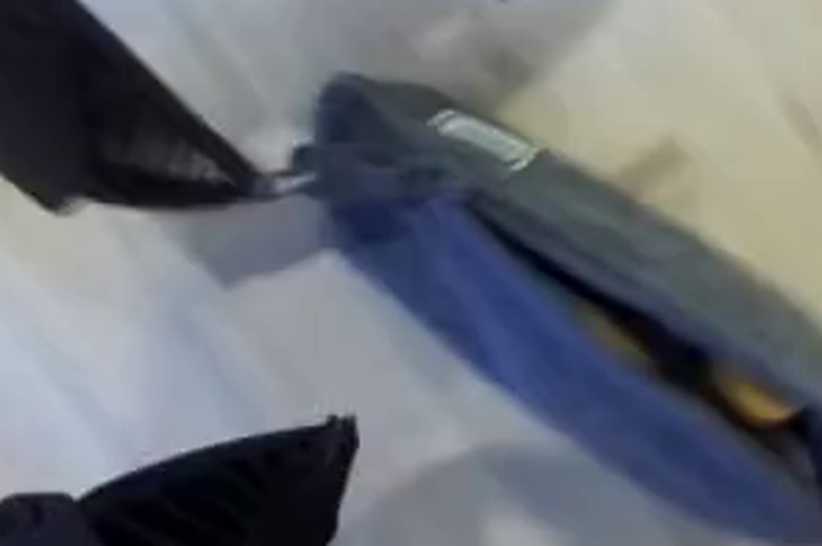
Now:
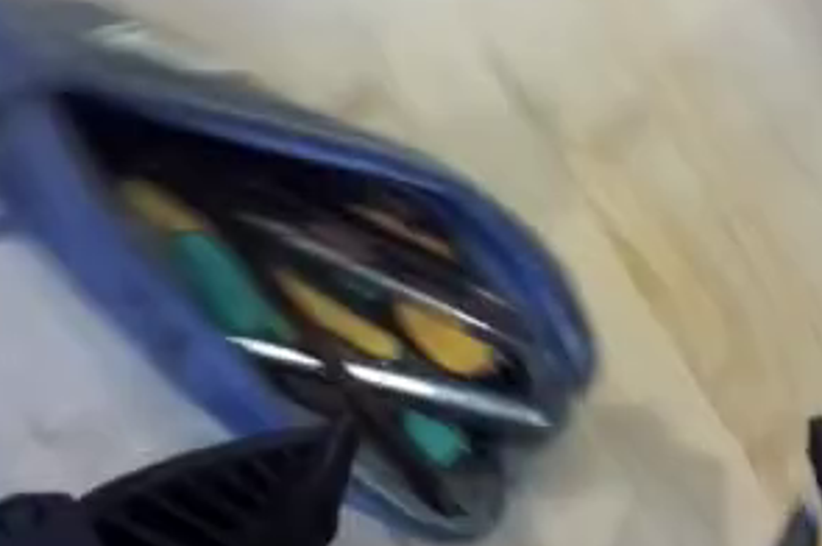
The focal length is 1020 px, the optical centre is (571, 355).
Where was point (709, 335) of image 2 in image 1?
out of view
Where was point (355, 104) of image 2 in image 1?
[650, 159]
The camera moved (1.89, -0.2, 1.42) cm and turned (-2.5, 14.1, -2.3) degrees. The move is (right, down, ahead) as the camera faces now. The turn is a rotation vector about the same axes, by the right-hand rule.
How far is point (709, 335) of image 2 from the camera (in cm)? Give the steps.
Match in image 1: out of view, so can't triangulate
Depth ≈ 42.5 cm
